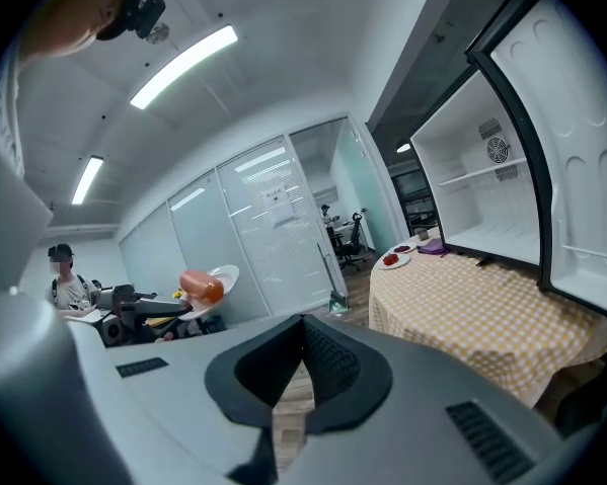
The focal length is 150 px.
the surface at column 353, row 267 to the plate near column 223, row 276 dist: 2.640 metres
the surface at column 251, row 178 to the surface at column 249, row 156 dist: 0.305 metres
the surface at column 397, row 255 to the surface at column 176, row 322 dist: 0.731 metres
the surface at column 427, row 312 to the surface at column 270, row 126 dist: 2.280 metres
